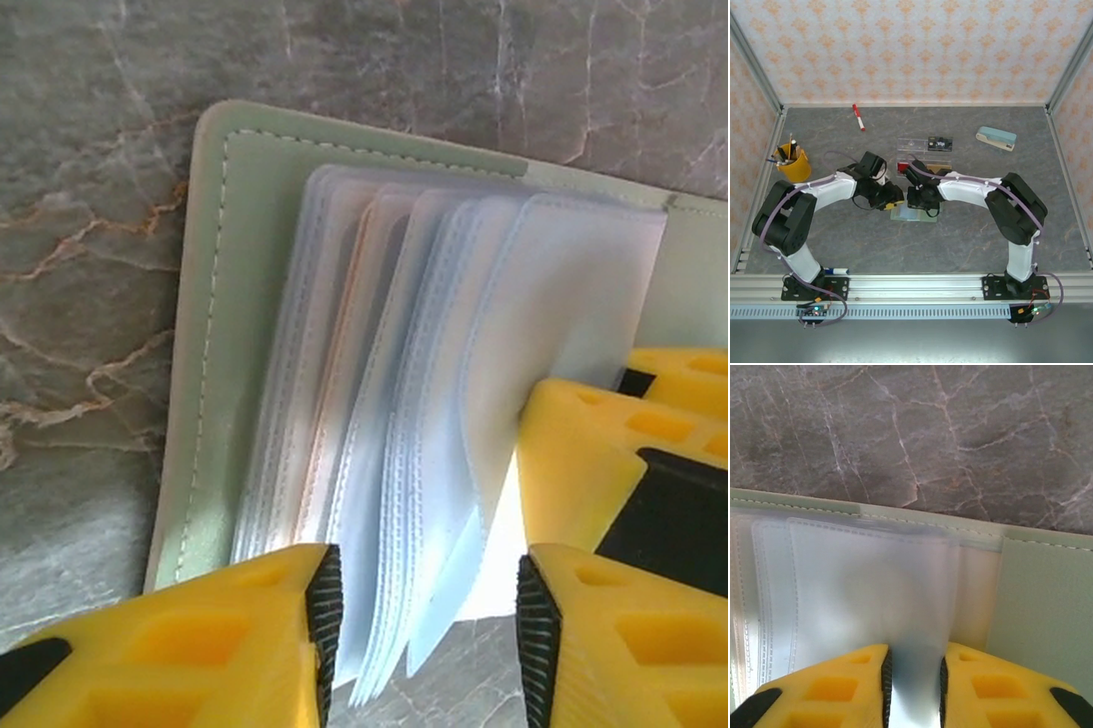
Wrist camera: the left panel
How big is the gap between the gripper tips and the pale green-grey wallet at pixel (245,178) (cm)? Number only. 6.1
